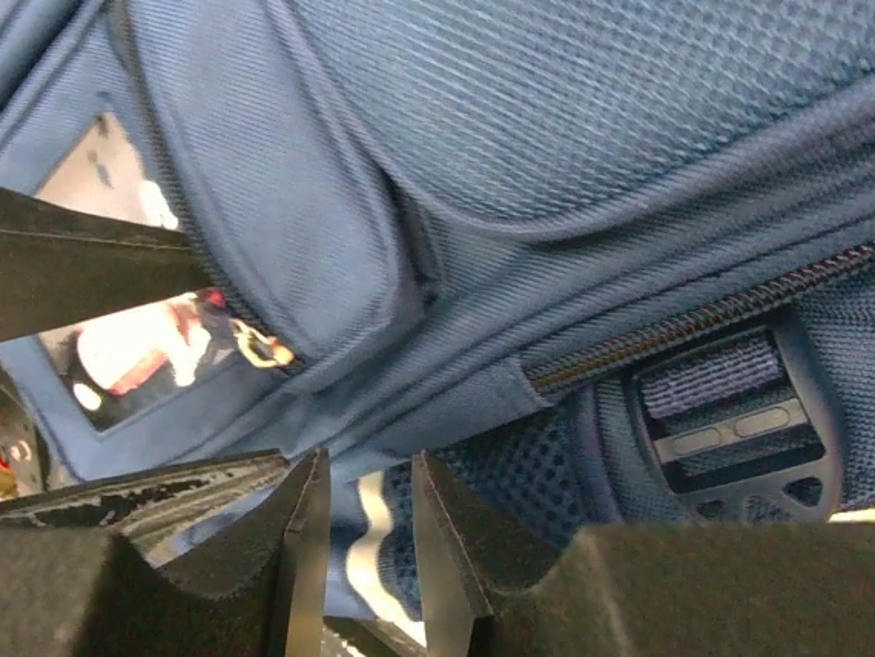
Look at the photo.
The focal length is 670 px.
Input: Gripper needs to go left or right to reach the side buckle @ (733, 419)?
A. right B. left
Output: A.
